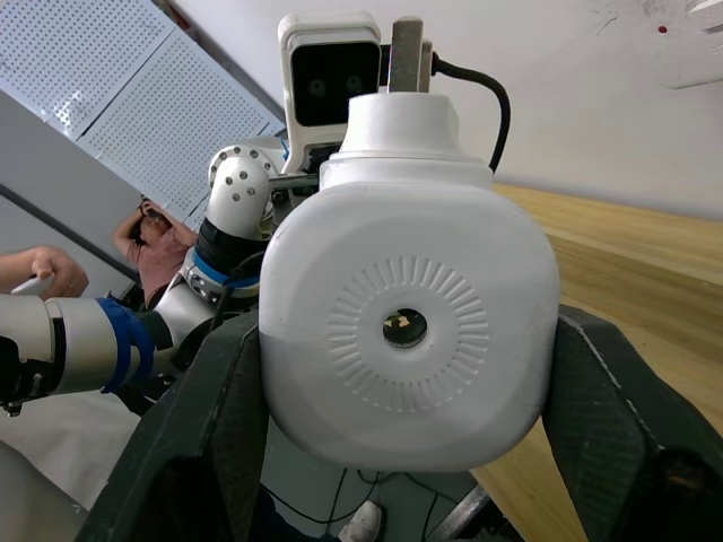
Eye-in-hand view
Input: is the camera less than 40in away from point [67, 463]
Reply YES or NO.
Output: YES
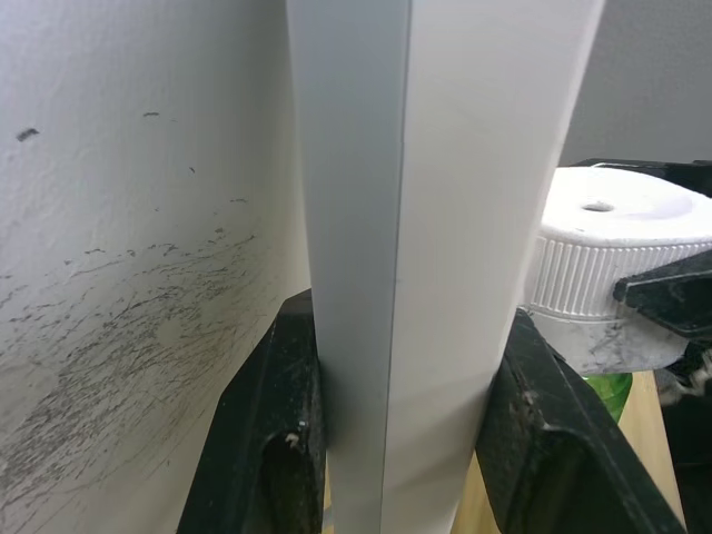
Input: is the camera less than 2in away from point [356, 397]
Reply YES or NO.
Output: NO
